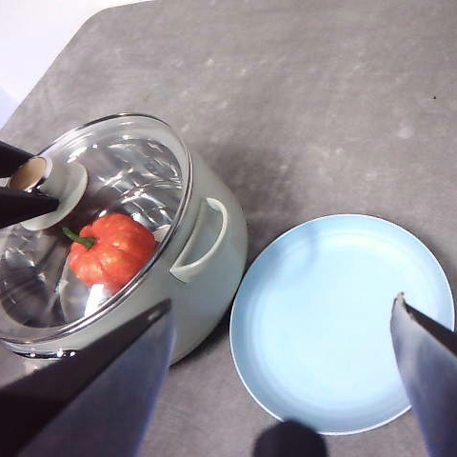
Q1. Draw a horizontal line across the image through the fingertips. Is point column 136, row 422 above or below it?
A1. below

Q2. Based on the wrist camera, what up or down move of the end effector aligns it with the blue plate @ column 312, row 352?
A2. down 0.173 m

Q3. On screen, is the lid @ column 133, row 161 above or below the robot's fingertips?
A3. above

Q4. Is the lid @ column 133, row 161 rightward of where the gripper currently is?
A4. no

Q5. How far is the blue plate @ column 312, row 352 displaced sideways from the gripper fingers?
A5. right 0.027 m

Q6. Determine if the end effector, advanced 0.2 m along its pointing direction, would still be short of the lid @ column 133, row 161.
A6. yes

